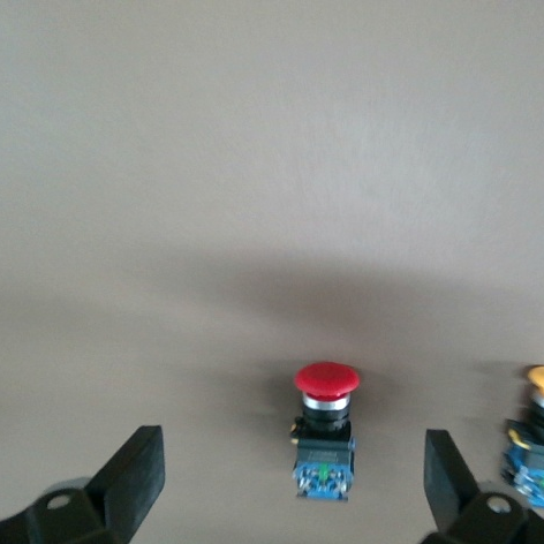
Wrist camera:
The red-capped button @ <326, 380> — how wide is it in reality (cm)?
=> 3.9 cm
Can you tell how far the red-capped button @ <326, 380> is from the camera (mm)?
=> 267 mm
